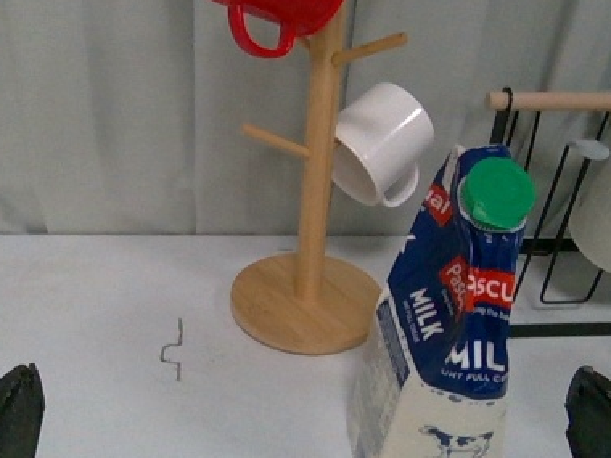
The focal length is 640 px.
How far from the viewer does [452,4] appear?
492 millimetres

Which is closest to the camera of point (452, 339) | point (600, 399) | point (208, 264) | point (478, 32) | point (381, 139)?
point (600, 399)

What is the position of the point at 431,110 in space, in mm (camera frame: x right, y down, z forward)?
(102, -98, 544)

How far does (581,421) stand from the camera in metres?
0.10

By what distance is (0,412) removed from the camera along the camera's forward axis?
0.08m

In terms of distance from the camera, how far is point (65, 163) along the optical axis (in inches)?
20.98

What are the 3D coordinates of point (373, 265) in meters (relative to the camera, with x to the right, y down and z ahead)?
(0.061, 0.034, 0.596)

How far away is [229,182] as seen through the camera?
0.56 m

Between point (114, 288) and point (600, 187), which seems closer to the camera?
point (600, 187)

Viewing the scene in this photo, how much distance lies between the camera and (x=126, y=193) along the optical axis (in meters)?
0.56

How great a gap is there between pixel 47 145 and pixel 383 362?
33.7 cm

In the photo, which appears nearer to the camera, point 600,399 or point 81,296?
point 600,399

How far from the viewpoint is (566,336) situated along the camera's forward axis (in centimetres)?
52.6

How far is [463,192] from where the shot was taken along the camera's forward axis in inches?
11.18

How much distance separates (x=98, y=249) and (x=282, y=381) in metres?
0.23

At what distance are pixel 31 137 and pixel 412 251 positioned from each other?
13.14 inches

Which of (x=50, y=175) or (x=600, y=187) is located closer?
(x=600, y=187)

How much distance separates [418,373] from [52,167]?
0.37 meters

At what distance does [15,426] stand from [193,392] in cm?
36.5

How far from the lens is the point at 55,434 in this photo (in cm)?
39.4

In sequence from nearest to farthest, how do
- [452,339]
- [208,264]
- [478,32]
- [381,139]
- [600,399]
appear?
[600,399] < [452,339] < [381,139] < [478,32] < [208,264]

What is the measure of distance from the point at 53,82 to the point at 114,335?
202mm

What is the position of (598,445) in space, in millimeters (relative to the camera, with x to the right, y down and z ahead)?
(42, 31, 97)
